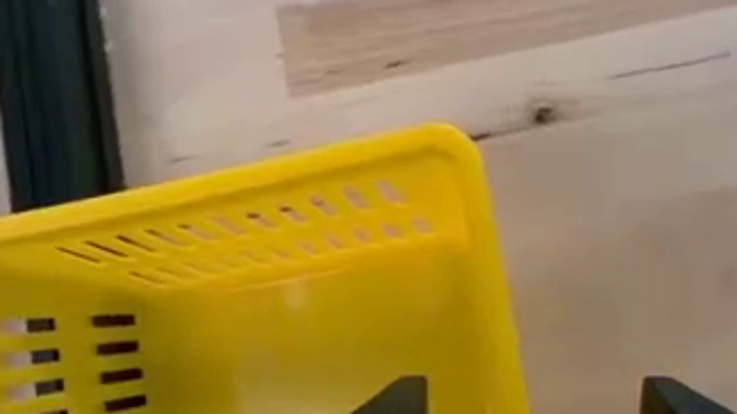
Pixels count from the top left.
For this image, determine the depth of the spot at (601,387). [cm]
Close to 16.6 cm.

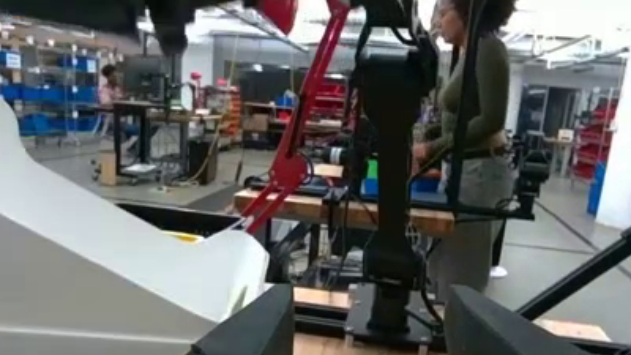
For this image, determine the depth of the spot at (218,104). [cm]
Close to 533.1 cm.

